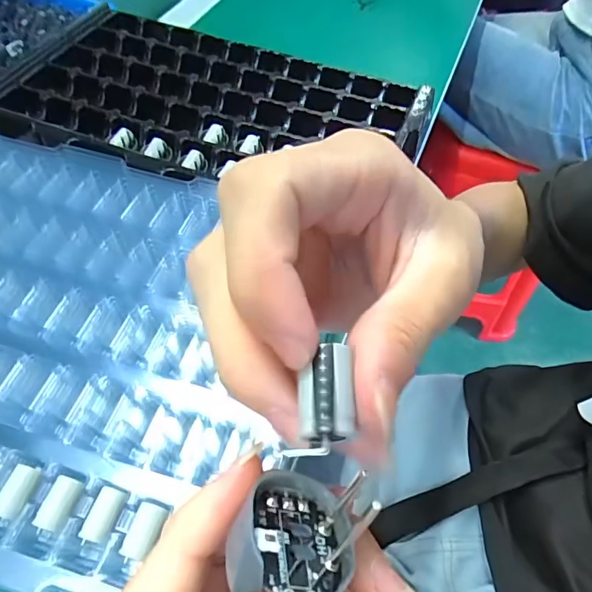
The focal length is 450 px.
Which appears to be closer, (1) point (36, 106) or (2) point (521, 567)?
(2) point (521, 567)

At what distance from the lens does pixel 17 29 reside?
515 mm

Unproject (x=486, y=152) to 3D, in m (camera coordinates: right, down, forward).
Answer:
(0.333, -0.250, 0.779)

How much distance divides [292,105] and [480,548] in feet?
1.285

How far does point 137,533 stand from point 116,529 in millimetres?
10

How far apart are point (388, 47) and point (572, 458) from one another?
794mm

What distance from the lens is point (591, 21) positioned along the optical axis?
0.617 metres

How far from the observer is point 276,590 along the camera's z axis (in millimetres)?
86

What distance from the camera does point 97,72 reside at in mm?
437

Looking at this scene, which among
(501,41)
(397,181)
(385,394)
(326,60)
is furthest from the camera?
(326,60)

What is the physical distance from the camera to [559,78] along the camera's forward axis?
656 millimetres

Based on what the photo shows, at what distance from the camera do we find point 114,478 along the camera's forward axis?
201 mm

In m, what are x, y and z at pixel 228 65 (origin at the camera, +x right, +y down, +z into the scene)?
(-0.064, -0.221, 0.438)

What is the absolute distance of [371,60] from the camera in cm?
87.7

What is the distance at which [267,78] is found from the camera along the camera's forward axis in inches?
16.95

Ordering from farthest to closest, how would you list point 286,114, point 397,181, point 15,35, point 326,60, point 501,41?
point 326,60 → point 501,41 → point 15,35 → point 286,114 → point 397,181

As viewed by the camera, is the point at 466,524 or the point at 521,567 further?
the point at 466,524

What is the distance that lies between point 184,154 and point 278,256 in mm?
312

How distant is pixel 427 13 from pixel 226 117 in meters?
0.603

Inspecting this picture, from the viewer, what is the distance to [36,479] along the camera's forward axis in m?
0.200

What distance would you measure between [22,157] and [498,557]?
17.17 inches

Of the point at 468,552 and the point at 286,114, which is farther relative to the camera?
the point at 286,114

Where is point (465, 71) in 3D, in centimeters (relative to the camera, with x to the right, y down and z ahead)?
(26.7, -35.2, 70.4)
